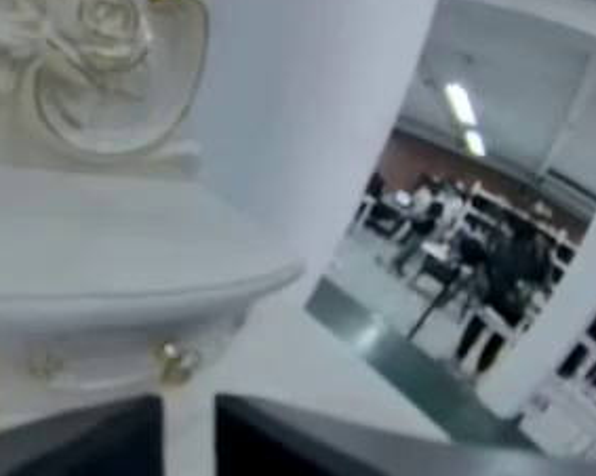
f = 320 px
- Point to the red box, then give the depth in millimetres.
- I don't see a red box.
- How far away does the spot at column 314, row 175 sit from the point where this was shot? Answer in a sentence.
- The depth is 482 millimeters.
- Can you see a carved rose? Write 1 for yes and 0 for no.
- 1
